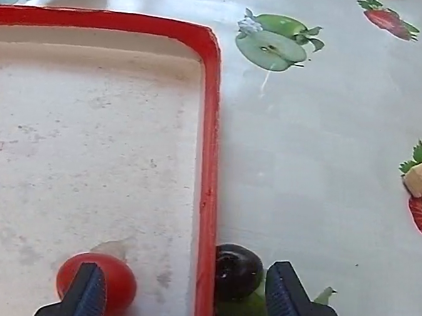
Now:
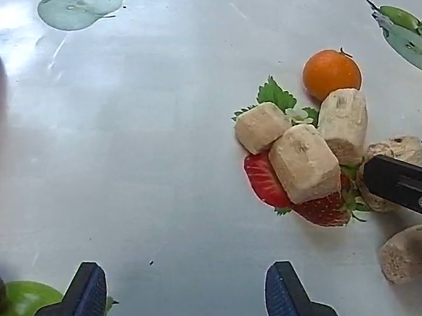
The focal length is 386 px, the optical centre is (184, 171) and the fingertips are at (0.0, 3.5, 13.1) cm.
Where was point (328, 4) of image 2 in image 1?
out of view
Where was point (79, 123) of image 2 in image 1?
[293, 152]
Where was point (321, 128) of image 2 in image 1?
out of view
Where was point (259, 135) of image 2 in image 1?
out of view
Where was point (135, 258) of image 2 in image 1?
[346, 261]
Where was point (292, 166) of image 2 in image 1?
out of view
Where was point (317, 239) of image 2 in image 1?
out of view
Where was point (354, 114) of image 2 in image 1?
out of view
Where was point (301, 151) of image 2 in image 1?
out of view
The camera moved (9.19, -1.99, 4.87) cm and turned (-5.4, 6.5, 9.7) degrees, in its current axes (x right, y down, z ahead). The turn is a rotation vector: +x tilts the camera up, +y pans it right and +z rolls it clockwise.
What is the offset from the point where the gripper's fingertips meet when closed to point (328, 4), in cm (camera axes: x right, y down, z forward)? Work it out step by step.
In image 1: out of view, so can't triangulate
Estimated depth ≈ 28.2 cm
Right of the camera ≈ 11.9 cm
Down from the camera ≈ -13.8 cm
From the fingertips = (right, down, depth) − fingertips = (11.9, -13.8, 28.2) − (0.0, 3.5, 13.1) = (11.9, -17.3, 15.1) cm
Is that point where the fingertips would close? no
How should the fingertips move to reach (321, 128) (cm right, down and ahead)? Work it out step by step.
In image 1: out of view, so can't triangulate
Estimated depth ≈ 18.4 cm
Right of the camera ≈ 6.9 cm
Down from the camera ≈ -2.1 cm
From the fingertips = (right, down, depth) − fingertips = (6.9, -2.1, 18.4) − (0.0, 3.5, 13.1) = (6.9, -5.6, 5.3) cm
Is that point where the fingertips would close? no
